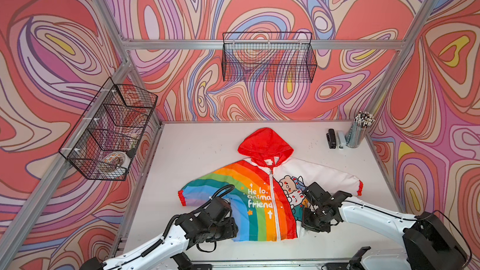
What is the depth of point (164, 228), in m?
0.537
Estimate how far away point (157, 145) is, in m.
1.134
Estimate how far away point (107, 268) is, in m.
0.432
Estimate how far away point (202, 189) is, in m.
0.932
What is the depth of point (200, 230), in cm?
57.7
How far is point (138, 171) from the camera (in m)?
1.064
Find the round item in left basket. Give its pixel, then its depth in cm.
(116, 162), 72.0 cm
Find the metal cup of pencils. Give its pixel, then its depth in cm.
(354, 134), 104.7 cm
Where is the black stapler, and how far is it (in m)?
(331, 136), 1.114 m
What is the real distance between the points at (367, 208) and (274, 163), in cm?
52.6
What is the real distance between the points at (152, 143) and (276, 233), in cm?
81.0
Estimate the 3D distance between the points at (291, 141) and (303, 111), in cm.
20.8
